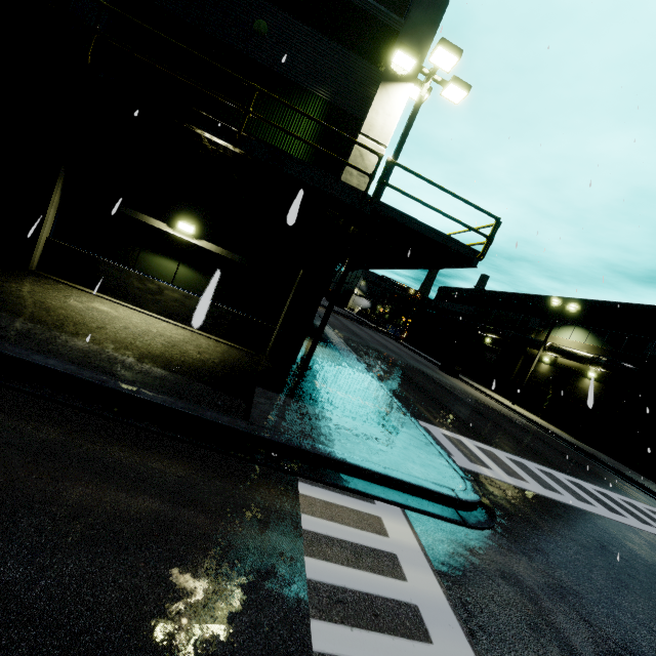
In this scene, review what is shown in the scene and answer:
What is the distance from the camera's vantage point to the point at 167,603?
276 centimetres

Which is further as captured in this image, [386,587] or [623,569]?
[623,569]

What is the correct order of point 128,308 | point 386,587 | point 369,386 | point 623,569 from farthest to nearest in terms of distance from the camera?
point 369,386
point 128,308
point 623,569
point 386,587

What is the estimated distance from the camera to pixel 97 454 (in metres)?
4.01

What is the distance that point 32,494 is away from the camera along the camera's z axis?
318 centimetres

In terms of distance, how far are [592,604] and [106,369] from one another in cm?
950

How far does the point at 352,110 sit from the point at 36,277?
1025 cm

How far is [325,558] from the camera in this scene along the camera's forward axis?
12.9ft

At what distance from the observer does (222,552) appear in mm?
3434

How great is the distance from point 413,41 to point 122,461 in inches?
499

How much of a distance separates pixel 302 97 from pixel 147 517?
10881mm

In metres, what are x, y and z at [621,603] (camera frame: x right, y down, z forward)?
(5.13, 4.80, 5.73)

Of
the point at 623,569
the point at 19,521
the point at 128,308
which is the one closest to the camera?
the point at 19,521

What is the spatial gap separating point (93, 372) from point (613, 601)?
9.56 meters

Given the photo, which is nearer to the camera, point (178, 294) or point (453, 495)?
point (453, 495)

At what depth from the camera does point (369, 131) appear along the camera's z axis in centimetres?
995

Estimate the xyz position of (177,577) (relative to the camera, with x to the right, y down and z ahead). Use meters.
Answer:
(-1.37, 2.28, 3.00)

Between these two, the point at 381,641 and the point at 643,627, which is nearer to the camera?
the point at 381,641

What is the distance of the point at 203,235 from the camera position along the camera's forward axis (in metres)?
9.98

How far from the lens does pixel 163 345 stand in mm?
8195

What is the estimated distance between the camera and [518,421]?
22.3 metres

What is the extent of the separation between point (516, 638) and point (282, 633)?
10.1 ft

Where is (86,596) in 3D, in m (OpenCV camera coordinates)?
(-1.89, 2.10, 2.57)
